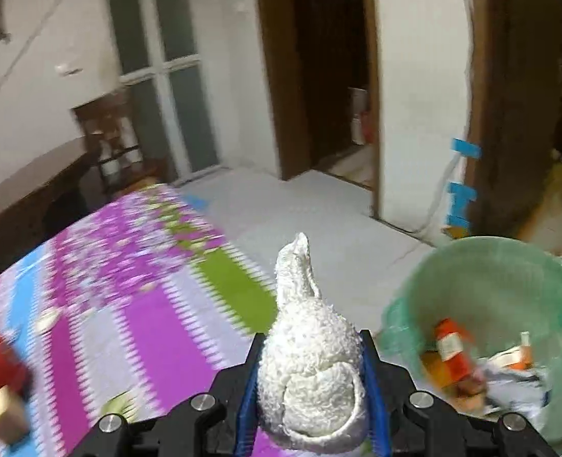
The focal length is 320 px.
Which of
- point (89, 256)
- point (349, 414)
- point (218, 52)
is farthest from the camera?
point (218, 52)

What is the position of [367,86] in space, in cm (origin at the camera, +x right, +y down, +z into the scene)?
(73.5, -130.8, 256.7)

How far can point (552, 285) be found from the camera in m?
0.27

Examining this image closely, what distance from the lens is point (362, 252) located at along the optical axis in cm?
148.9

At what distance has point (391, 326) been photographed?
25.1 centimetres

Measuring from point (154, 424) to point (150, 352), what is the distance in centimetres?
20.1

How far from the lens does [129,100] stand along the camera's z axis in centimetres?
190.5

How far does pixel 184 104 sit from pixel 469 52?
6.713 feet

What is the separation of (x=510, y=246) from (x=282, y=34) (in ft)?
6.65

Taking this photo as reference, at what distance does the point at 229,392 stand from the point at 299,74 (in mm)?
2261

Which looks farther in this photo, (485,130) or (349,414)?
(485,130)

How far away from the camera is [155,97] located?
7.001 ft

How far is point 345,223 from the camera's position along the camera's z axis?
1.73 m

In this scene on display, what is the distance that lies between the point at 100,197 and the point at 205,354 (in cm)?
213.4

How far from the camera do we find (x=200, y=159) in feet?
8.42

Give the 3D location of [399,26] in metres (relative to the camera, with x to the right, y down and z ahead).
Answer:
(0.460, -0.869, 1.054)

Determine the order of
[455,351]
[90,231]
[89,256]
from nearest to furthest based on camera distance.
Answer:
[455,351], [89,256], [90,231]

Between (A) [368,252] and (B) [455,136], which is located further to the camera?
(A) [368,252]

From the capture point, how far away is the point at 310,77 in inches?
84.45

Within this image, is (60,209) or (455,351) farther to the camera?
(60,209)

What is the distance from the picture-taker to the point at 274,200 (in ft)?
6.81

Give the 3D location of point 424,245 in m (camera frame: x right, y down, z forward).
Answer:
(0.713, 0.071, 1.458)

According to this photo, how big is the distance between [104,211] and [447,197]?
1289 millimetres
